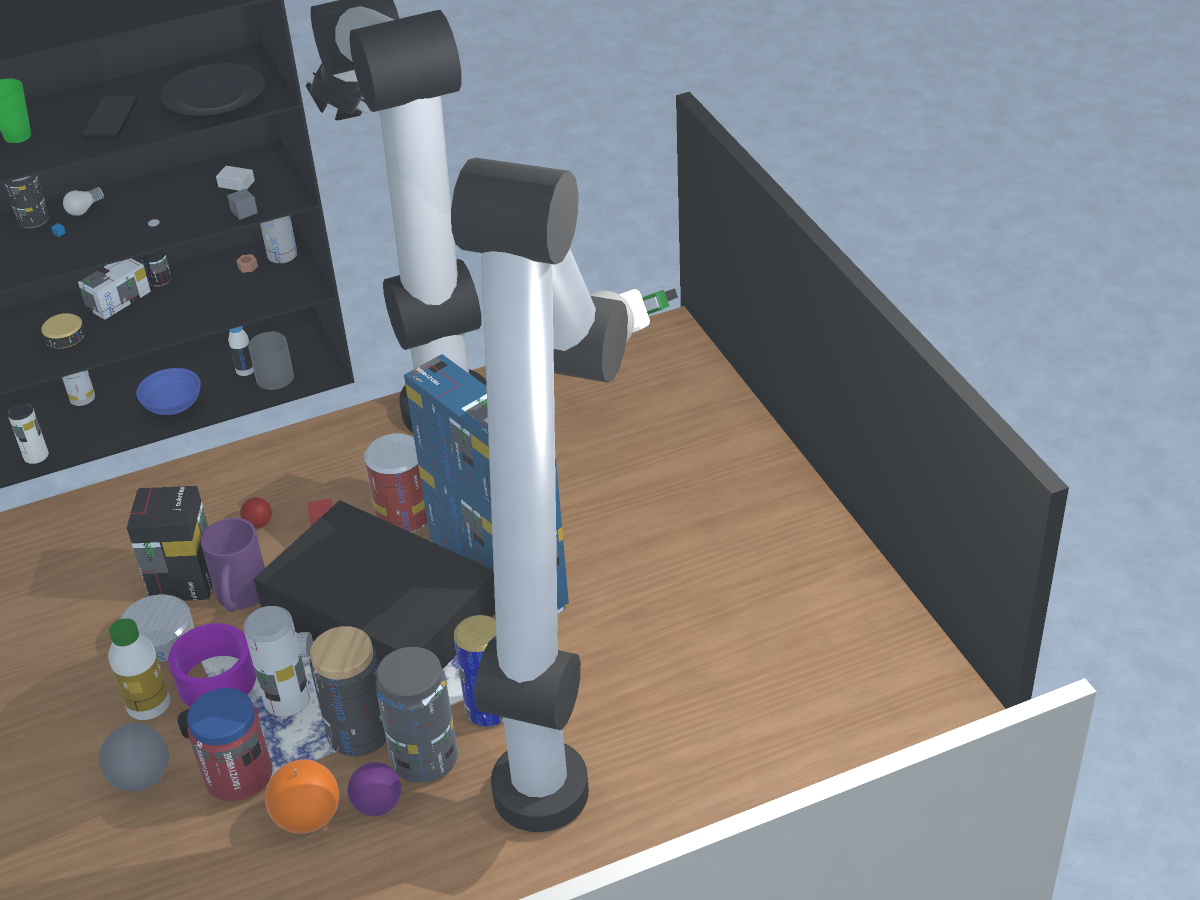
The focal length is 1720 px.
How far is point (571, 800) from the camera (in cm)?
180.6
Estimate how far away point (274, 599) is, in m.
2.029
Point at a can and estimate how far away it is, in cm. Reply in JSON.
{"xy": [161, 621], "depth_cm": 202.7}
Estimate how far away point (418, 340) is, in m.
2.193
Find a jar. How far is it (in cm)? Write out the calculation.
Pixel: (229, 744)
Opposite edges: (213, 690), (244, 798)
Apparent span = sqrt((244 - 213)^2 + (798 - 690)^2) = 112 px
Physical span: about 12.3 cm
Depth = focal length * physical span / apparent span = 1720 * 12.3 / 112 = 188.9 cm
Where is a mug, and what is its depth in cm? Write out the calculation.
Pixel: (233, 562)
Opposite edges: (208, 570), (261, 556)
Apparent span = sqrt((261 - 208)^2 + (570 - 556)^2) = 55 px
Physical span: about 6.3 cm
Depth = focal length * physical span / apparent span = 1720 * 6.3 / 55 = 197.0 cm
